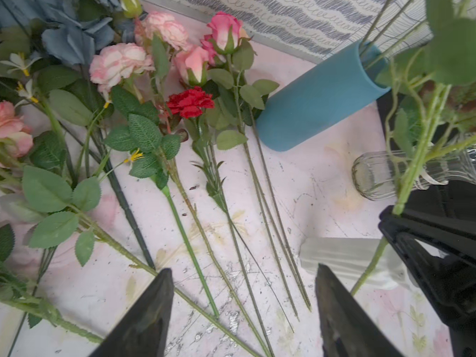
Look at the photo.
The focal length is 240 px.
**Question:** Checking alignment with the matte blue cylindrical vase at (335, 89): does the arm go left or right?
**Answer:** Right, judging by the image.

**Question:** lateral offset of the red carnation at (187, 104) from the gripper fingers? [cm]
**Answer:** About 8.0 cm to the left, I think.

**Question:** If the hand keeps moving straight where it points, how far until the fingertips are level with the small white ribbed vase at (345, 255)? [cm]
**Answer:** Close to 17.7 cm.

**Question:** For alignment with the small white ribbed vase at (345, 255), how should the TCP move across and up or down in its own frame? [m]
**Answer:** Move the gripper 0.145 m to the right and 0.199 m down.

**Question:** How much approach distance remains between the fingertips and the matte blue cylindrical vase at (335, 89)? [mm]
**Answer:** 239 mm from the fingertips.

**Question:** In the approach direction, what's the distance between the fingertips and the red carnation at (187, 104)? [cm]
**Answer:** Still 25.8 cm.

